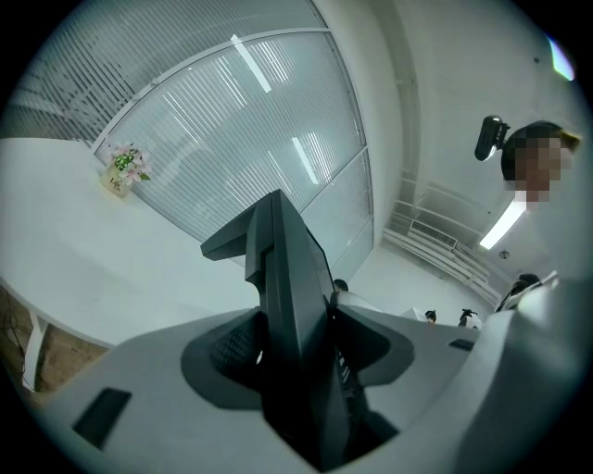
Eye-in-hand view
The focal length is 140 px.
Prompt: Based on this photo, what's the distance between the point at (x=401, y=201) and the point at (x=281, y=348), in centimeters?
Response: 317.1 centimeters.

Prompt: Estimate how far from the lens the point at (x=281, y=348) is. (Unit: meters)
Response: 0.073 meters.

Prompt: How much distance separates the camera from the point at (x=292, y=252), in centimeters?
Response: 10.6 centimeters.

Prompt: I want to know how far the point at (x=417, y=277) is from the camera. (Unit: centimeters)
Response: 208.4 centimeters.

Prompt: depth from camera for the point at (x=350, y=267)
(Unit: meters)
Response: 2.206 meters.

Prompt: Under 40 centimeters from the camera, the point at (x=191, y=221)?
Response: No.

